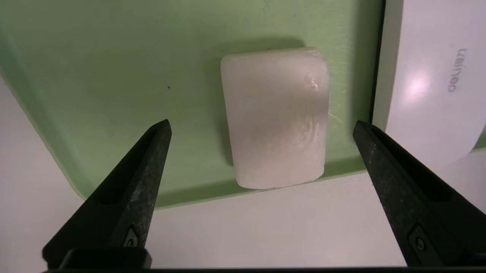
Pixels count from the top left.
**Can you tell whether the block is broader than 4 in?**
No.

